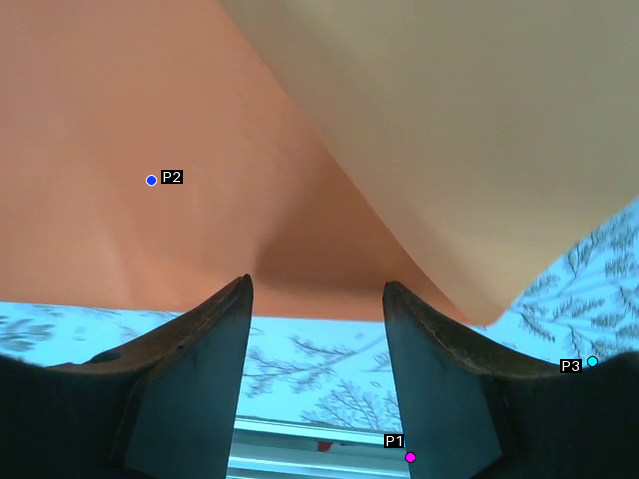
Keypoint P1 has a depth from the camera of 11 centimetres.
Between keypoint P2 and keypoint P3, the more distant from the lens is keypoint P3.
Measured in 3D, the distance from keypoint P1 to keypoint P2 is 15 centimetres.
